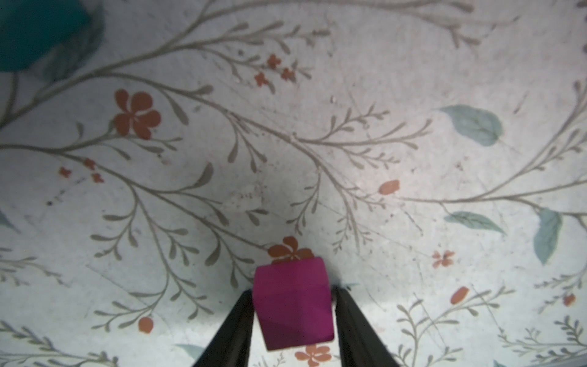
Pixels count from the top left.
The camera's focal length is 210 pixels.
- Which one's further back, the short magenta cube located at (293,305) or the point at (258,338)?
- The point at (258,338).
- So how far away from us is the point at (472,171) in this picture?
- Roughly 7.8 centimeters.
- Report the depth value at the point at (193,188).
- Roughly 7.5 centimeters.
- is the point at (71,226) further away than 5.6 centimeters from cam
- Yes.
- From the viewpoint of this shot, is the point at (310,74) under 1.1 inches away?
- No.
